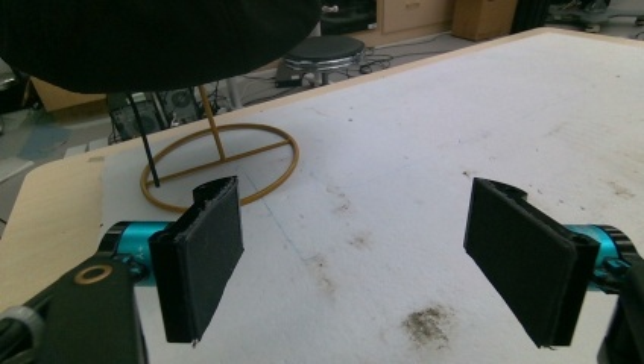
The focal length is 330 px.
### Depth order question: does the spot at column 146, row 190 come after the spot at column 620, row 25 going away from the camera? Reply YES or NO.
NO.

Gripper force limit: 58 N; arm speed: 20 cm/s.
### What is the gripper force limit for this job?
58 N

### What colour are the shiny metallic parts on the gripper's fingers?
Teal blue

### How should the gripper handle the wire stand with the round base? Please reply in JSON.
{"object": "wire stand with round base", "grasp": "close gently on the thin upright rod", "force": "light", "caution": "keep it upright so the black item on top does not fall off"}

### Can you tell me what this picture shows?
Two black gripper fingers reach over a smudged white tabletop towards a wire stand with a round base and a large black item on top, with a cluttered room behind.

